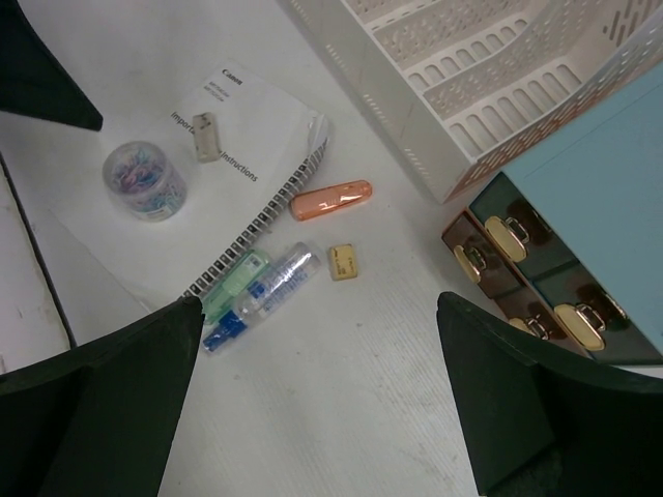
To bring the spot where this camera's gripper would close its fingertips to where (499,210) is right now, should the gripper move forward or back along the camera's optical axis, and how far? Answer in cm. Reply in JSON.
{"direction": "forward", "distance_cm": 16.2}

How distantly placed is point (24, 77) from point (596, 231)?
396 mm

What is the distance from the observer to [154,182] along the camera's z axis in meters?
0.37

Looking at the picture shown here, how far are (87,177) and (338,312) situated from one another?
29.6 centimetres

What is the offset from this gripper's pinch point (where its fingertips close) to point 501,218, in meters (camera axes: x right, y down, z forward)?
(0.134, -0.044, 0.164)

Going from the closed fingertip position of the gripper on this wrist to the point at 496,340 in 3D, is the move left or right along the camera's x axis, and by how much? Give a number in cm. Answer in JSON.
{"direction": "right", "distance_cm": 4.4}

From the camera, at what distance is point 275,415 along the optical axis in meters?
0.36

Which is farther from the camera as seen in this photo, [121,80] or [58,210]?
[121,80]

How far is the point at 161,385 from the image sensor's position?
114mm

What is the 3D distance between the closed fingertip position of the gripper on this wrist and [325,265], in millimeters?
260

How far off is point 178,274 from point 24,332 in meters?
0.15

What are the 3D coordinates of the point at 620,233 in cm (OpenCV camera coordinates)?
(19.4, -1.2, 27.4)

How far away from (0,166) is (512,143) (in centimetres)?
51.5

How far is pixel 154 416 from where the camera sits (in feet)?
0.36

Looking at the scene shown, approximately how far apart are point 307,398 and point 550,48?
1.486 ft

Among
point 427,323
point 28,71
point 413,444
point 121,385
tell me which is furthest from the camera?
point 427,323

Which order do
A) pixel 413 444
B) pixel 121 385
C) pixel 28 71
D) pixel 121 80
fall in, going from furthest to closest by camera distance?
1. pixel 121 80
2. pixel 413 444
3. pixel 28 71
4. pixel 121 385

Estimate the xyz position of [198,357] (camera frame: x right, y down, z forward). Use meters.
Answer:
(-0.125, 0.098, 0.377)

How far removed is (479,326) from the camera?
10.8 cm

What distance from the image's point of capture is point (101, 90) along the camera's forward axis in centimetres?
45.6

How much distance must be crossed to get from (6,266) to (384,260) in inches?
14.52

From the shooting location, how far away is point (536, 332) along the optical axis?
346 millimetres

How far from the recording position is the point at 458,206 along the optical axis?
1.423ft

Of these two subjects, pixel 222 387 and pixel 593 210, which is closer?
pixel 593 210

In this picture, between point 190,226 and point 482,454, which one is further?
point 190,226

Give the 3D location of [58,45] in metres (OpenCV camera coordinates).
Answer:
(-0.320, -0.240, 0.471)

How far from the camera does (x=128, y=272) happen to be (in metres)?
0.40
